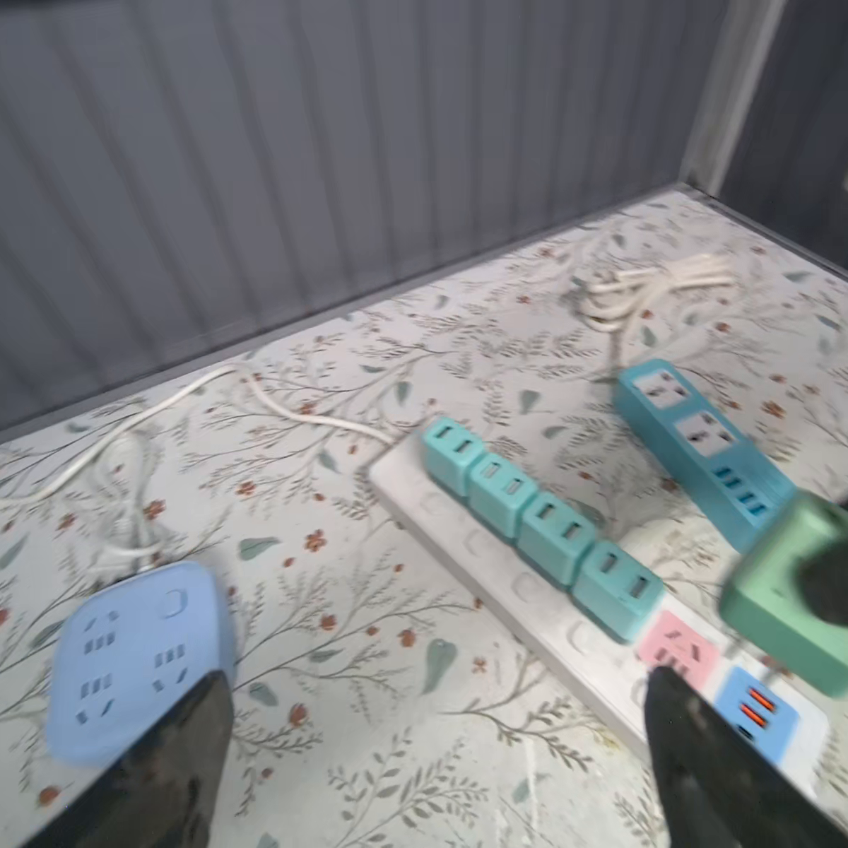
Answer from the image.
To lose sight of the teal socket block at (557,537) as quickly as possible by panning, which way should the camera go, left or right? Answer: left
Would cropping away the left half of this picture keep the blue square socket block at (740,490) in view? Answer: yes
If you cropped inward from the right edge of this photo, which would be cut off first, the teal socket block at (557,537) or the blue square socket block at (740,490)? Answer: the blue square socket block
